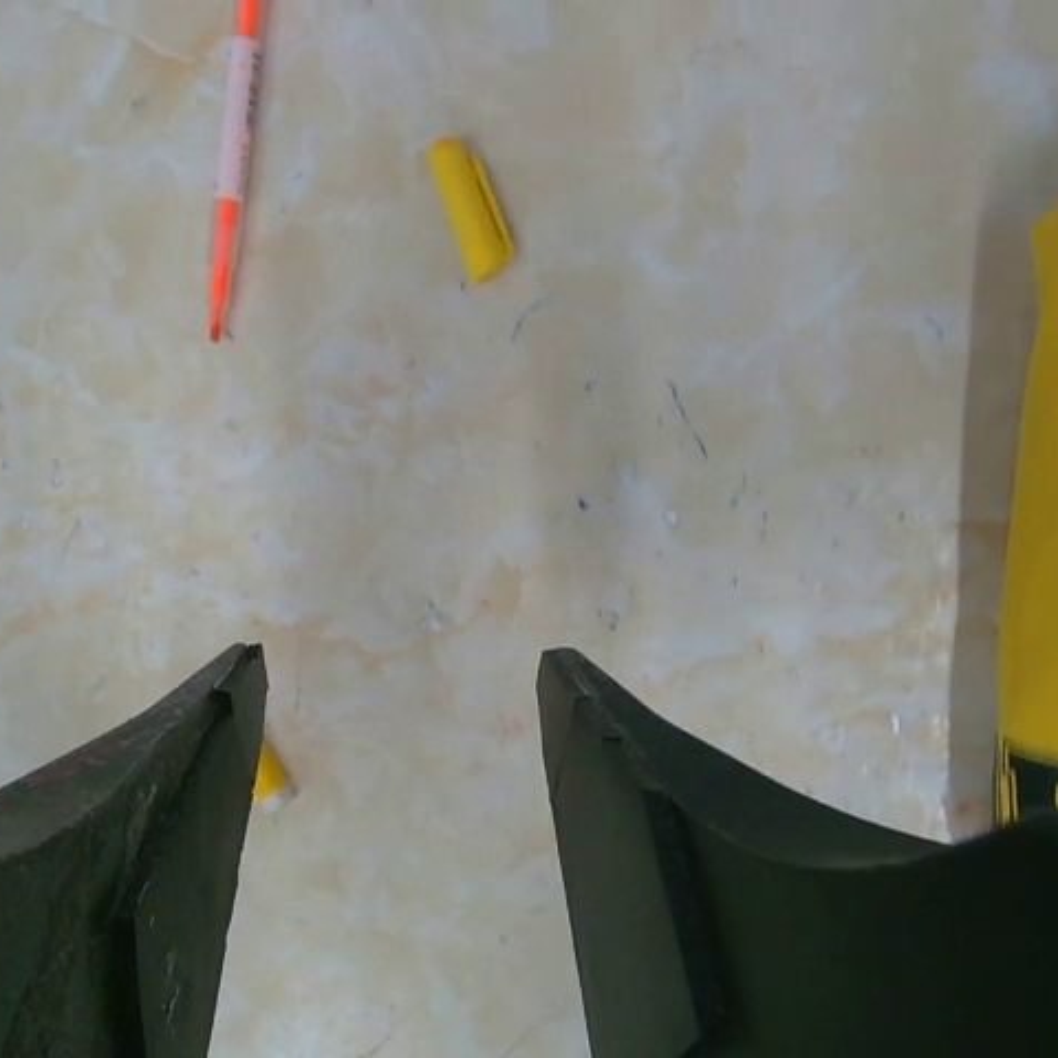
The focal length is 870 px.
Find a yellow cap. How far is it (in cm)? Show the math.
Position in the image: (470, 210)
Edge pixels: (449, 136), (496, 276)
Apparent size = √((496 − 449)² + (276 − 136)²) = 148 px
True size ≈ 4.3 cm
Distance from the camera = focal length × true size / apparent size = 870 × 4.3 / 148 = 25.3 cm
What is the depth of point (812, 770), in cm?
25.0
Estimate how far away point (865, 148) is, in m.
0.223
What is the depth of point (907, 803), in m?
0.242
